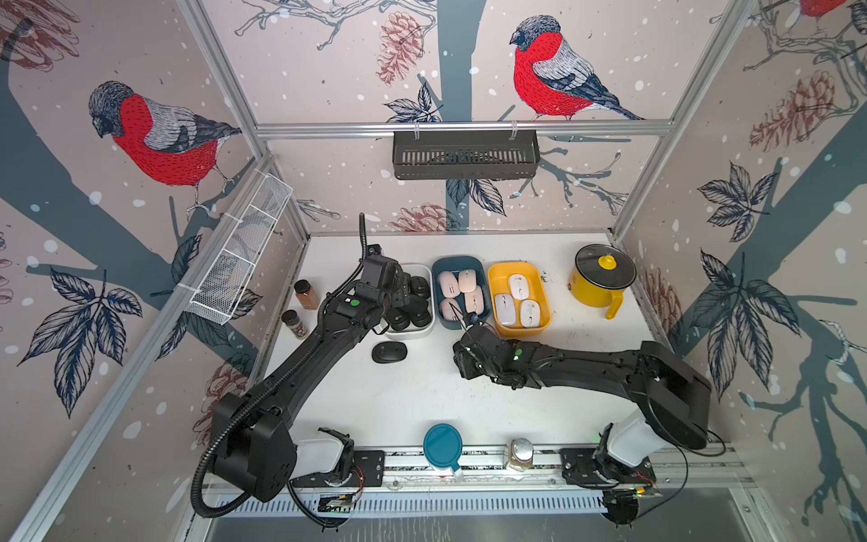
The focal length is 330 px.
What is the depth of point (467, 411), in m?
0.834
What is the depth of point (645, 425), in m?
0.497
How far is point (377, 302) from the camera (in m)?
0.621
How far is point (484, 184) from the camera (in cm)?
113.3
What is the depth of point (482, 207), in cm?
120.5
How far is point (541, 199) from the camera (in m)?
1.175
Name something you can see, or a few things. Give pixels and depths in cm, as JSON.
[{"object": "black mouse", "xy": [420, 316], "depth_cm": 97.2}, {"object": "small glass jar silver lid", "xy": [521, 450], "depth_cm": 67.4}, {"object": "white wire mesh shelf", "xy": [217, 297], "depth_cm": 73.3}, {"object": "dark spice bottle", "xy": [288, 317], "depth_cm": 89.3}, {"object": "yellow pot with black lid", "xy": [599, 275], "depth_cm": 96.0}, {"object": "black mouse", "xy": [383, 352], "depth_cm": 90.4}]
